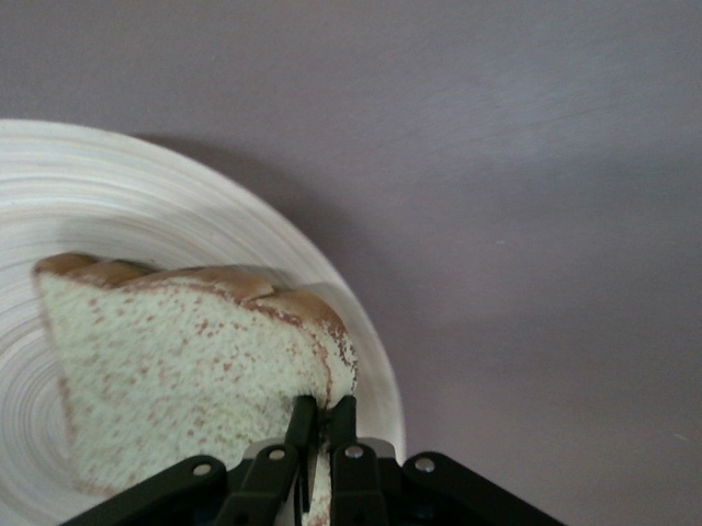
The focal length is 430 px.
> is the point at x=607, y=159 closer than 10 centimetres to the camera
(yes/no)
No
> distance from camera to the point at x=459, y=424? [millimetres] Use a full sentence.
The point at x=459, y=424 lies at roughly 239 millimetres from the camera.
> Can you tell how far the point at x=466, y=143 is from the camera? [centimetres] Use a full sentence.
The point at x=466, y=143 is at a depth of 21 centimetres.
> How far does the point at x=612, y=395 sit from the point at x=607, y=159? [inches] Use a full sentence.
The point at x=612, y=395 lies at a distance from the point at x=607, y=159 of about 5 inches.
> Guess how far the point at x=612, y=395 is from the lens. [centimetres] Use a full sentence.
The distance between the lens and the point at x=612, y=395 is 24 centimetres.
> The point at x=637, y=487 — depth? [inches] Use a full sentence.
The camera sees the point at x=637, y=487 at a depth of 10 inches.
